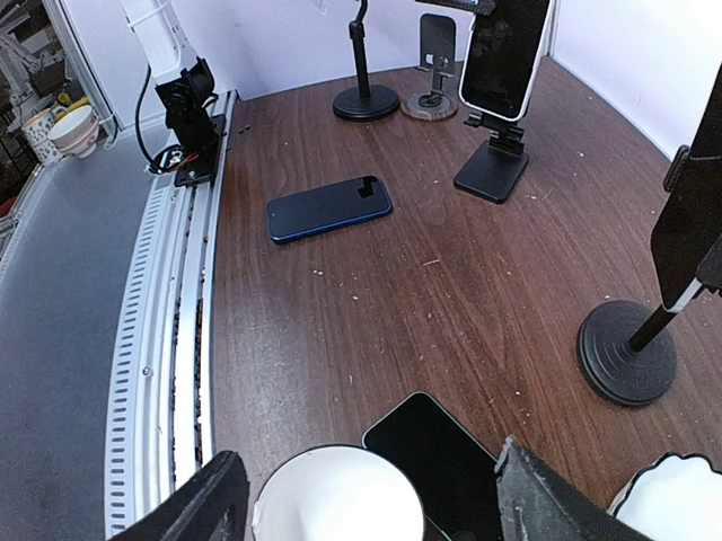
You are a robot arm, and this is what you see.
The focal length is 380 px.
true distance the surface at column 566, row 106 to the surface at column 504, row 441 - 0.57 metres
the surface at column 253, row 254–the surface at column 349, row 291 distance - 0.13 metres
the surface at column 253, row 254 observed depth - 0.44 metres
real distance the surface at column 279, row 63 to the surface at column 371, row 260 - 0.52 metres
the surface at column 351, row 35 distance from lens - 0.51 metres
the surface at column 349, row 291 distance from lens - 0.39 metres
